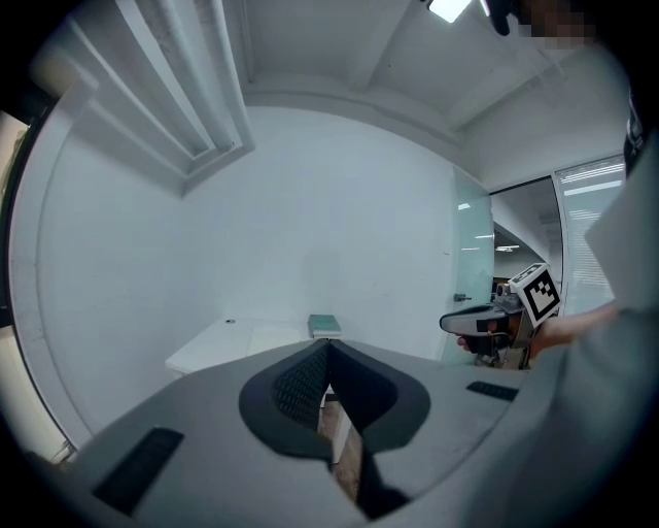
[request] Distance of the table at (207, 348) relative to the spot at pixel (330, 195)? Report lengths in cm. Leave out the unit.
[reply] 121
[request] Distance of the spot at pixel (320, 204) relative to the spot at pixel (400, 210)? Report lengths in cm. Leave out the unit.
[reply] 68
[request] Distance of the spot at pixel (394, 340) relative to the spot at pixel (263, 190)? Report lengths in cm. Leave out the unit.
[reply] 164
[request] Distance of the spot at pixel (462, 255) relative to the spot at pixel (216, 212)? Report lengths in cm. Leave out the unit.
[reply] 234
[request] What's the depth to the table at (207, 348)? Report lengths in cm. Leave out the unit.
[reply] 57
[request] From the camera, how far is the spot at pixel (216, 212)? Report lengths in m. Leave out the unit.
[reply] 0.94
